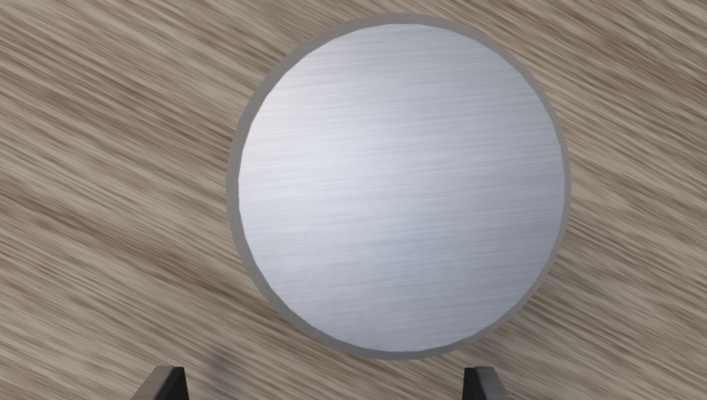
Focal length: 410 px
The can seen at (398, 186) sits 3.8 inches from the camera.
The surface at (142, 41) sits 4.9 inches from the camera.
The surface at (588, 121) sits 5.2 inches from the camera.
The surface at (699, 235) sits 5.4 inches from the camera.
